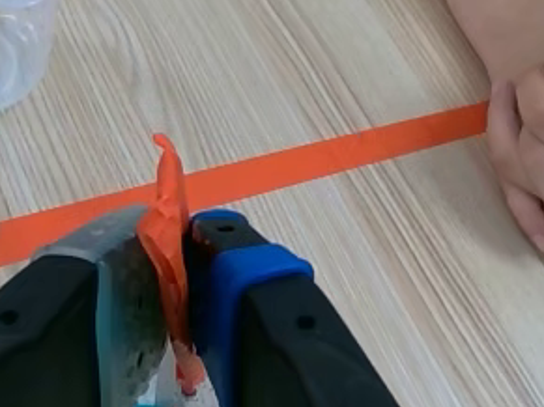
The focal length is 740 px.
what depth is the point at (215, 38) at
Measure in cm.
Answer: 40 centimetres
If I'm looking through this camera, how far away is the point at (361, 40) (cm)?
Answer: 43 centimetres
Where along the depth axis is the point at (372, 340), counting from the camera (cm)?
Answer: 33 centimetres
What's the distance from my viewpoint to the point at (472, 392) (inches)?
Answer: 13 inches
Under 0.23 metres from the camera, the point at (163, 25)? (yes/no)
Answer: no
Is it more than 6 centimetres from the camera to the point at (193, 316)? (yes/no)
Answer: yes
